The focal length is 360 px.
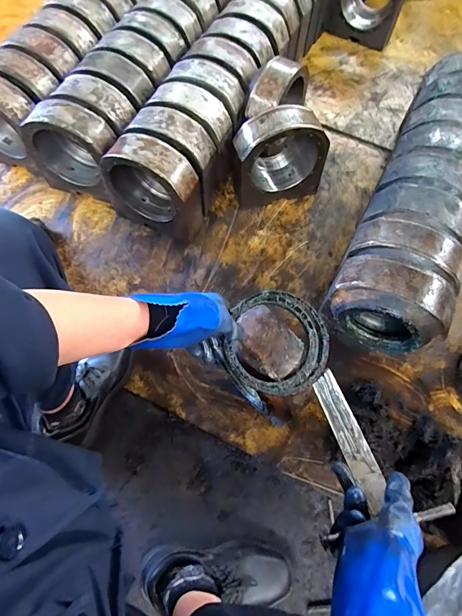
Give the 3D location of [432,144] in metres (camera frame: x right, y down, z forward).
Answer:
(0.436, -0.353, 0.785)

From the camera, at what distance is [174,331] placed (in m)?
0.42

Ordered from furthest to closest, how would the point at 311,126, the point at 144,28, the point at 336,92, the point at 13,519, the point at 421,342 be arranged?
the point at 336,92
the point at 144,28
the point at 311,126
the point at 421,342
the point at 13,519

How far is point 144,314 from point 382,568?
34.9cm

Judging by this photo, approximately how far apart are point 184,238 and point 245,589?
29.76 inches

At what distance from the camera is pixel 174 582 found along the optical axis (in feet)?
1.90

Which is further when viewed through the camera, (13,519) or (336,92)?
(336,92)

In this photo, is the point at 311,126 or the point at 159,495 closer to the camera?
the point at 159,495

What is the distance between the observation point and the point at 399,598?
30.3 cm

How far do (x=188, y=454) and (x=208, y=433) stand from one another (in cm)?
5.9

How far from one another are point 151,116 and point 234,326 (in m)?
0.60

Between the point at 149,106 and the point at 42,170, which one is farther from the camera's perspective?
the point at 42,170

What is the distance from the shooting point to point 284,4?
1.05m

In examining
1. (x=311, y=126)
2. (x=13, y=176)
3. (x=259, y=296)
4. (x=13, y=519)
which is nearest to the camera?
(x=13, y=519)

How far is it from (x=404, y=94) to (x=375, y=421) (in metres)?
1.07

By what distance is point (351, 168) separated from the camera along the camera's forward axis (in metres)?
1.07

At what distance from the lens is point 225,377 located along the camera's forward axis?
816 mm

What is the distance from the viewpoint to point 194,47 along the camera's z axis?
953mm

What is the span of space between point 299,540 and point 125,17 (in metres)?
1.32

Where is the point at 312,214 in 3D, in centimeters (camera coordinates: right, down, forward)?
(22.4, -25.7, 100.2)

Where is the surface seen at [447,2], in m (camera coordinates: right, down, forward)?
(0.815, -1.154, 1.370)

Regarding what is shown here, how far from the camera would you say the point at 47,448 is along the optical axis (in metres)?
0.41

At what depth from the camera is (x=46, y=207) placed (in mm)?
1030
